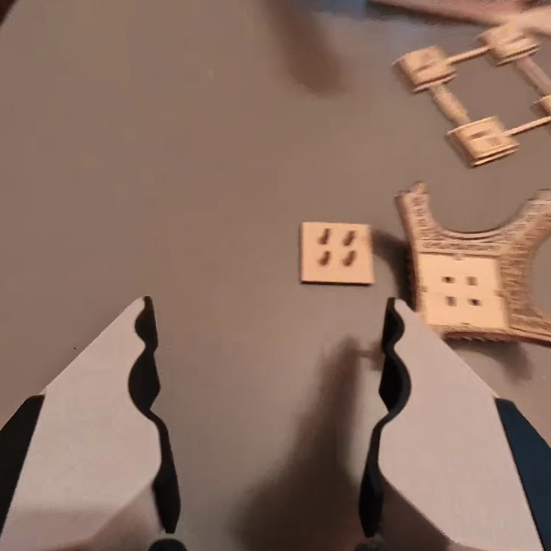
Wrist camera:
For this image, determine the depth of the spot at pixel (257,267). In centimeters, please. approximately 18.7cm
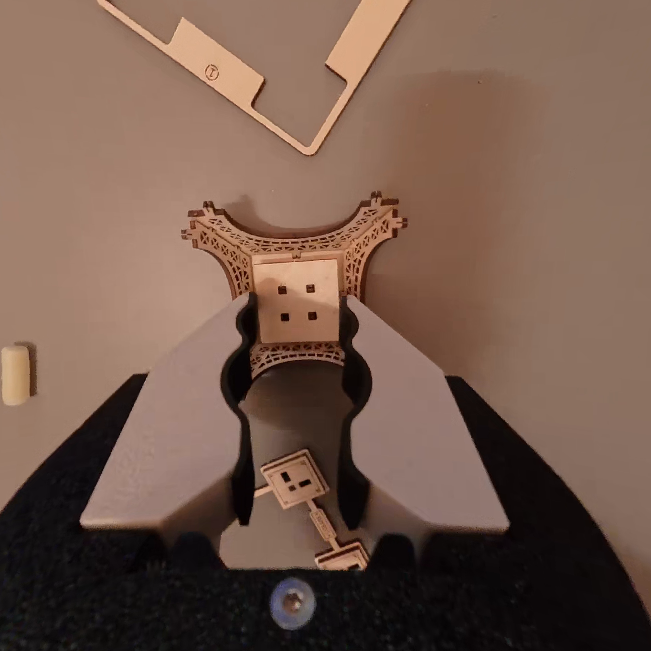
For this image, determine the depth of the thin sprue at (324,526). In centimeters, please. approximately 18.6cm
